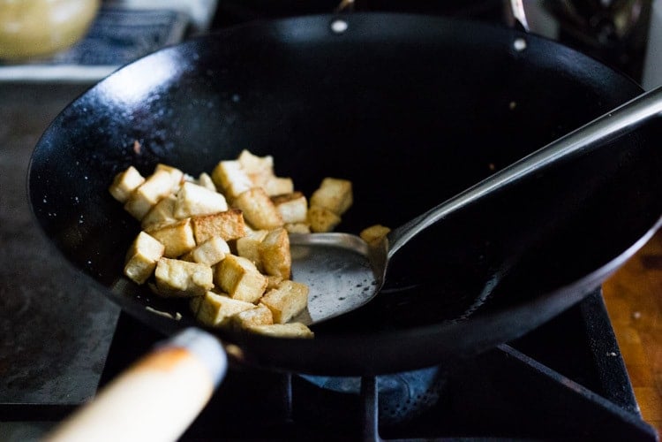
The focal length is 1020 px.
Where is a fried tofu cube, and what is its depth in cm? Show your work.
Position in the image: (283, 330)
Edge pixels: (246, 328), (314, 334)
Size in the image = sqrt((314 - 246)**2 + (334 - 328)**2) = 68 px
Actual size ~ 3.0 cm
Depth = focal length * actual size / size in the image = 1020 * 3.0 / 68 = 45.0 cm
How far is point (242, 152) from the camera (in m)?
0.570
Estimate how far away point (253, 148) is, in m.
0.575
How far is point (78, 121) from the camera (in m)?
0.491
